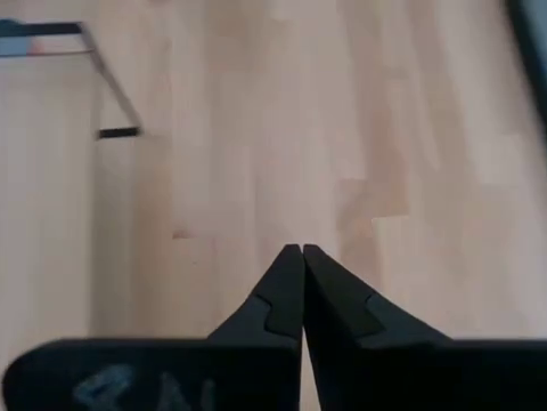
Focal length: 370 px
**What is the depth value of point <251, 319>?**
65 millimetres

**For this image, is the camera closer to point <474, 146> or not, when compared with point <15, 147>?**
no

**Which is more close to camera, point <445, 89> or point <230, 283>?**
point <230, 283>

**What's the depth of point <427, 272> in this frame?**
433 millimetres

